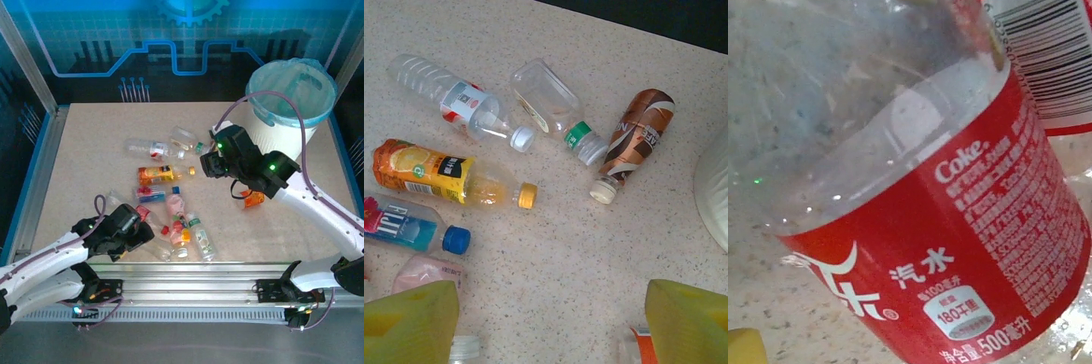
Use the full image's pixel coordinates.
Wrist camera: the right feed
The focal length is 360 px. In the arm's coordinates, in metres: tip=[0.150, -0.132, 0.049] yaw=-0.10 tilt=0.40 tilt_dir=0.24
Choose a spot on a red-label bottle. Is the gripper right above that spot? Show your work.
Red-label bottle: pixel (938, 265)
Going straight down, the gripper lands at: (932, 350)
Gap right in the picture ≈ -0.004 m
Gap up in the picture ≈ 0.032 m
Picture right, in the arm's axes = (cos(yaw), sin(yaw)) = (cos(-0.10), sin(-0.10)) = (0.995, -0.100)
Picture up, in the arm's axes = (-sin(yaw), cos(yaw)) = (0.100, 0.995)
Move = gap right * picture right + gap up * picture up = -0.004 * (0.995, -0.100) + 0.032 * (0.100, 0.995) = (-0.001, 0.032) m
New position = tip + move = (0.150, -0.132) + (-0.001, 0.032) = (0.149, -0.100) m
Distance to move = sqrt((-0.001)^2 + 0.032^2) = 0.032 m
Lined up (within 0.02 m)? 0.032 >= 0.02, so no
